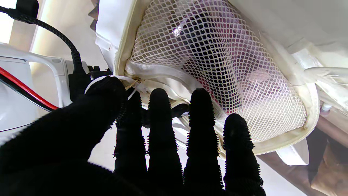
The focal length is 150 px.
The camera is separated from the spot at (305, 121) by sixteen centimetres.
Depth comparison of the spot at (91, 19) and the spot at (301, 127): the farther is the spot at (91, 19).
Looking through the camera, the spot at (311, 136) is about forty-five centimetres away.
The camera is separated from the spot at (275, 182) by forty-nine centimetres.
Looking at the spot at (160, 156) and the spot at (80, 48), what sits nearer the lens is the spot at (160, 156).
